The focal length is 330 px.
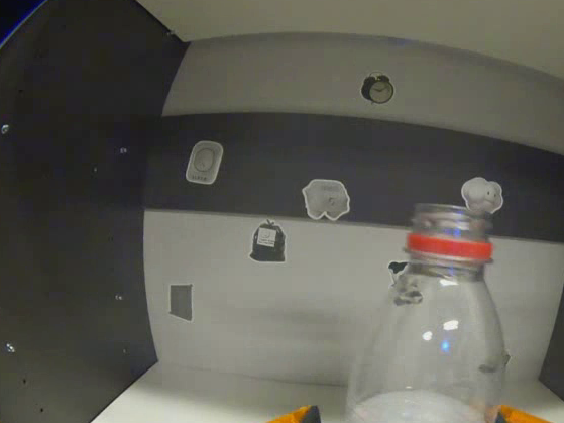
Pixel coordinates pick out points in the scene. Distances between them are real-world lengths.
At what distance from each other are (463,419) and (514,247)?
26.9cm

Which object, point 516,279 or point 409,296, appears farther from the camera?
point 516,279

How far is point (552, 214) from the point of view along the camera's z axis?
25.5cm

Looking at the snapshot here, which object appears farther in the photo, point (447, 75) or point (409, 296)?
point (447, 75)

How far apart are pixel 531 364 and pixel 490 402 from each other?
31.5cm

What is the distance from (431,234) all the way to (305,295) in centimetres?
24.1

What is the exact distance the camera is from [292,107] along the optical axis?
310 millimetres

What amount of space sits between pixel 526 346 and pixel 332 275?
25.4cm

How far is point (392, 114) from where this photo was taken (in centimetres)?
29.2

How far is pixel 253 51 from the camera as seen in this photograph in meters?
0.32

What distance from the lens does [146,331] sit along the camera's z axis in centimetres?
33.7

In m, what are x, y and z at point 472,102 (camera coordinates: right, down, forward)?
(0.182, -0.137, 0.274)

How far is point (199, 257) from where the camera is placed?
0.33 m

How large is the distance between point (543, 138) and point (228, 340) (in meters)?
0.44

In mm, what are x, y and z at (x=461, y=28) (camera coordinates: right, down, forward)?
(145, -212, 232)

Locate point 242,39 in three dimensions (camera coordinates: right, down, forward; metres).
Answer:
(-0.064, -0.216, 0.317)

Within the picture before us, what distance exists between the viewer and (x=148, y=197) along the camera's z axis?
34.1cm

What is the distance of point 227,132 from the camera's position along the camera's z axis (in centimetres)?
32.1

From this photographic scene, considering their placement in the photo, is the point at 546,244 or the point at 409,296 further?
the point at 546,244

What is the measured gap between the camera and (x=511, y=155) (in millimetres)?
266

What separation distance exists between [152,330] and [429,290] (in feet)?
1.18
